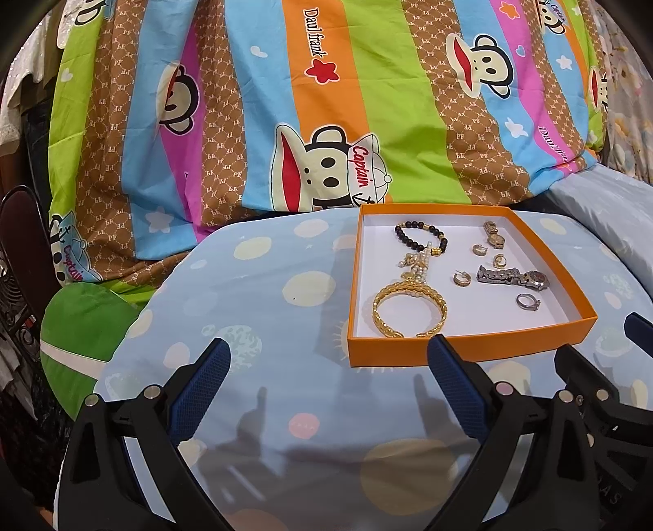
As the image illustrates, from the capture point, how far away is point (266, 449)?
4.67 inches

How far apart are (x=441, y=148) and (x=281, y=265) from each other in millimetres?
373

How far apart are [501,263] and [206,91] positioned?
2.136ft

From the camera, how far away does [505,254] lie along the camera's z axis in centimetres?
23.4

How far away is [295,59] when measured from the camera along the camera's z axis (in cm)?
36.9

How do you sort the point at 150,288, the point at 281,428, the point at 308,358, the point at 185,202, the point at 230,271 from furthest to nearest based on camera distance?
the point at 185,202
the point at 150,288
the point at 230,271
the point at 308,358
the point at 281,428

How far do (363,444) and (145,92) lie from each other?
0.603 meters

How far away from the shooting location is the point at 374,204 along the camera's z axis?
0.994 ft

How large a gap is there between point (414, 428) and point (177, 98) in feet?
2.270

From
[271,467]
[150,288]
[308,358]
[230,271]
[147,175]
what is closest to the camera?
[271,467]

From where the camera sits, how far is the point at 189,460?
10.8 centimetres

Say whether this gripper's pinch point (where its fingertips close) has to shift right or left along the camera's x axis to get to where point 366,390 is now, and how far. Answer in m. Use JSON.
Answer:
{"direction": "right", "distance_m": 0.026}

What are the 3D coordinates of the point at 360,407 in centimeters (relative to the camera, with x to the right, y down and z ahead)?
(2.1, 8.8, 13.7)

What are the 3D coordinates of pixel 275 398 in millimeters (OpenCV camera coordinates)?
(-34, 89, 148)

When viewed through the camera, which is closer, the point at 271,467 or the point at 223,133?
the point at 271,467

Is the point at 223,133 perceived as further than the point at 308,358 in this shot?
Yes

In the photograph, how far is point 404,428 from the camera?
0.120 metres

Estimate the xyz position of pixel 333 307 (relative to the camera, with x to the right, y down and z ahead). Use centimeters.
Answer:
(0.6, 3.6, 21.2)

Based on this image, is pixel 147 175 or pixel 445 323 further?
pixel 147 175

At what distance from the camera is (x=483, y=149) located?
38.8 cm

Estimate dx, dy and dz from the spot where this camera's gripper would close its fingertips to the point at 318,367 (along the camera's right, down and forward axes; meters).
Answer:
(-0.005, 0.036, 0.035)

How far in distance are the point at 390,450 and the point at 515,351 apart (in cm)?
10.8

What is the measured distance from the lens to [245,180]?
1.444ft

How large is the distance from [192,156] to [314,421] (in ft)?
1.808

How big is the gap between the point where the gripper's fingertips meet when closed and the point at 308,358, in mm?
55

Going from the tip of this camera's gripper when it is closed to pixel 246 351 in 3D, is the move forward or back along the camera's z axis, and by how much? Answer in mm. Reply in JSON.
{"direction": "forward", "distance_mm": 53}

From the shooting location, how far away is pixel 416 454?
10.5 centimetres
